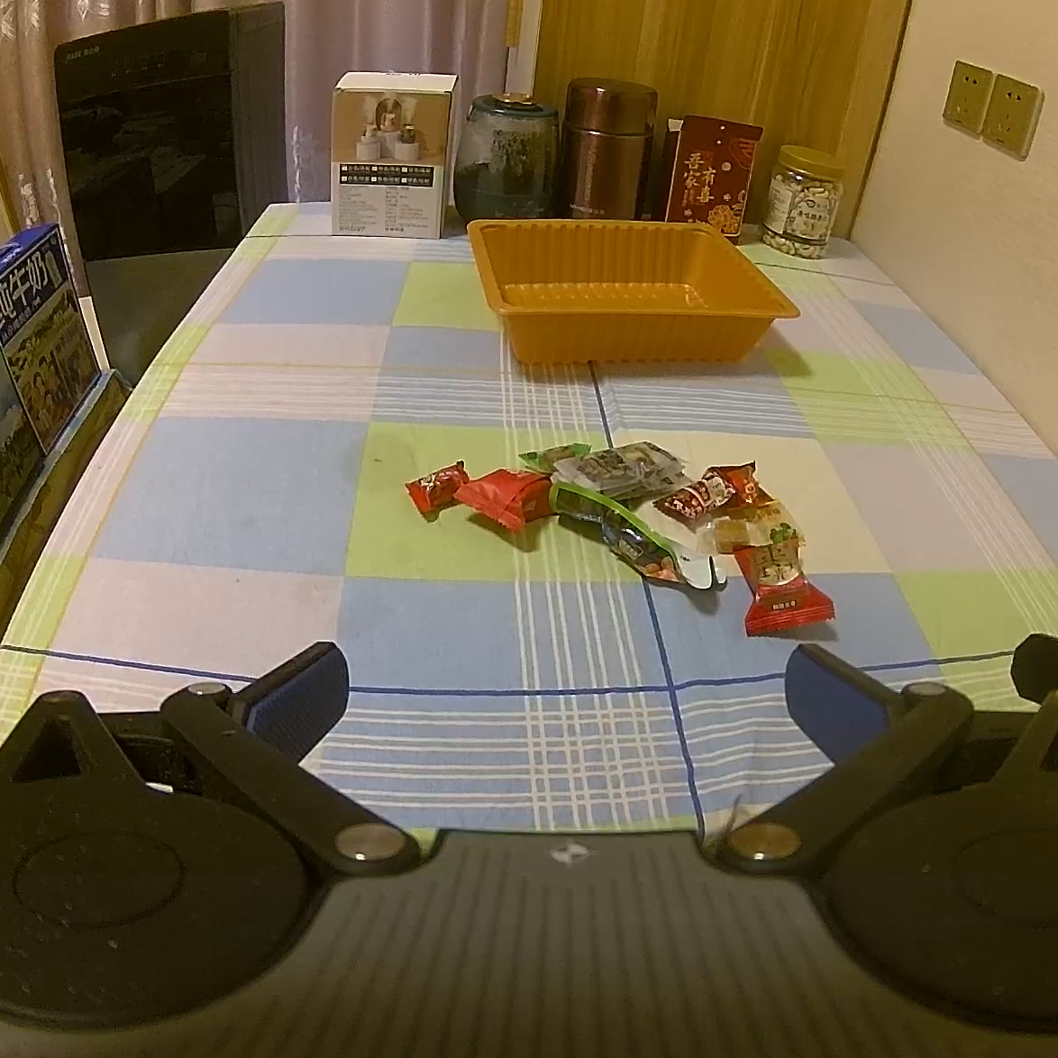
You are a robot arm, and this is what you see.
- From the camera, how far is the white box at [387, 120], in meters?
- Approx. 0.653 m
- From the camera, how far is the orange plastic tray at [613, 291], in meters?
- Approx. 0.698 m
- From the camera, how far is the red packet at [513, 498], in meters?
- Approx. 0.402 m
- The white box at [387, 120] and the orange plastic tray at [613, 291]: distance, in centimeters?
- Approx. 32.3 cm
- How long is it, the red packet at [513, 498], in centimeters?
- Approx. 6.0 cm
